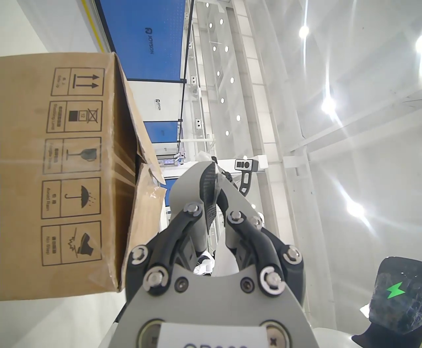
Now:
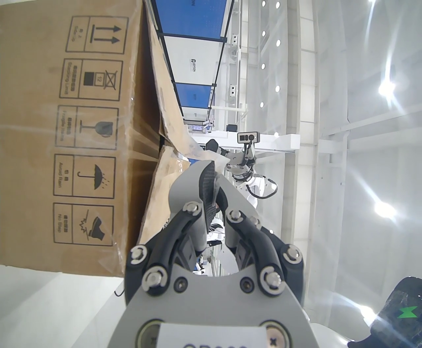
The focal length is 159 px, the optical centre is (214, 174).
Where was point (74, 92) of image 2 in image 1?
[60, 127]
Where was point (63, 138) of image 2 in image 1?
[51, 166]
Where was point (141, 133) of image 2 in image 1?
[120, 158]
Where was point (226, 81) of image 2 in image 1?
[191, 116]
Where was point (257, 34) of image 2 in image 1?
[213, 74]
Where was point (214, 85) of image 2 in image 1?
[180, 120]
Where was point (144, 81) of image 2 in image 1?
[120, 116]
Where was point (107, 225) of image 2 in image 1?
[95, 239]
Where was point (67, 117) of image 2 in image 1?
[54, 148]
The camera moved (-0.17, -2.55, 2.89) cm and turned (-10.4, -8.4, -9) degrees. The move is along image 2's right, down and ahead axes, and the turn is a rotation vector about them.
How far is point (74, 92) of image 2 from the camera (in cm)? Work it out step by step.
Match in image 1: (60, 127)
Lens distortion: too large to triangulate
Depth ≈ 11.7 cm
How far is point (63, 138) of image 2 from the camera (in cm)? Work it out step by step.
Match in image 1: (51, 166)
Lens distortion: too large to triangulate
Depth ≈ 11.8 cm
